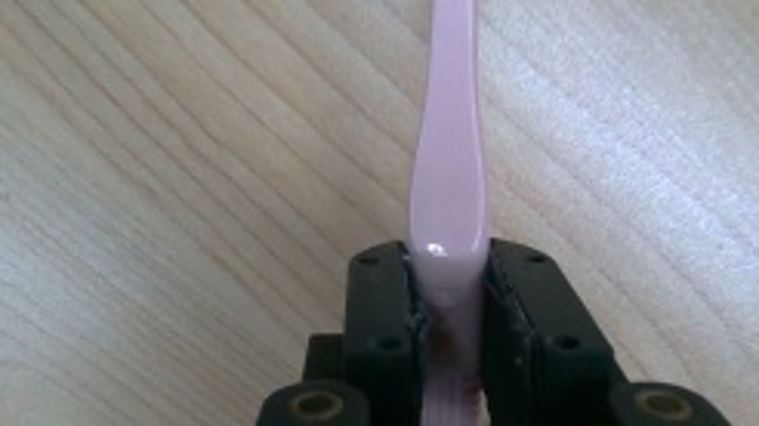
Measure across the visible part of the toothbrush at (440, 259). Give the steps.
True size ≈ 1.0 cm
Opposite edges: (411, 259), (485, 259)
Size in the image = 485 − 411 = 74 px
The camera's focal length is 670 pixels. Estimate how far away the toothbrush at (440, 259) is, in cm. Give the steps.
Distance = focal length × true size ÷ size in the image = 670 × 1.0 ÷ 74 = 9.1 cm
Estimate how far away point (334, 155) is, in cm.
14.5
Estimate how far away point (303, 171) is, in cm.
14.6
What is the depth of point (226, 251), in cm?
14.9
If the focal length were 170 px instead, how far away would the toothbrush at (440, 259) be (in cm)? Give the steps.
Distance = focal length × true size ÷ size in the image = 170 × 1.0 ÷ 74 = 2.3 cm
